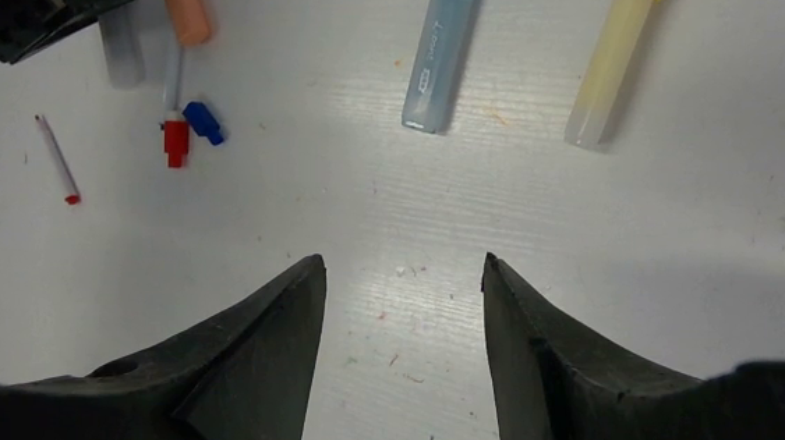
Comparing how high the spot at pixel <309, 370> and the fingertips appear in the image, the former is lower.
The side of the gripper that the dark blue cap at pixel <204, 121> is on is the left.
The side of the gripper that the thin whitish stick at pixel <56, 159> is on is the left.
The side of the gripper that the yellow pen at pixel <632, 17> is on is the right.
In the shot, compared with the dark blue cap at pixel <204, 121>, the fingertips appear lower.
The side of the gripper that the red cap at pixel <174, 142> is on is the left.
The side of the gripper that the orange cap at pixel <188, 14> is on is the left.
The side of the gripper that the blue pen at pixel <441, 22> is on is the right.
